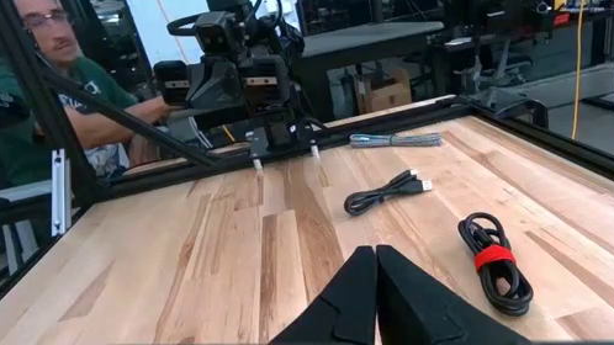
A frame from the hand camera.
camera to the spot at pixel (423, 127) distance pls
Give it in m.
Answer: 0.75 m
What distance is the spot at pixel (157, 27) from the camera at? Give it in m.
Answer: 2.95 m
How far is the spot at pixel (423, 127) from the spot at pixel (303, 60)? Give it in m.
Answer: 0.47 m
how far away is the spot at pixel (589, 95) from the spot at pixel (123, 60)
Give it in m.
Answer: 3.98 m
Given the spot at pixel (485, 164) and the spot at pixel (123, 60), return the one farther from the camera.
Answer: the spot at pixel (123, 60)
What's the depth to the spot at pixel (589, 95)? Give it in m.
Answer: 3.13 m
